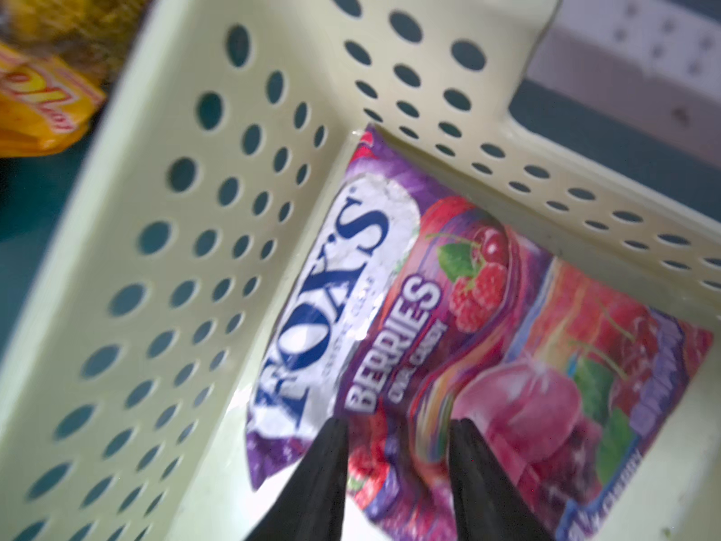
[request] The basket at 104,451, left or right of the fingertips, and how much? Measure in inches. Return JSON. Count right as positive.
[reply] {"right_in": -3.2}
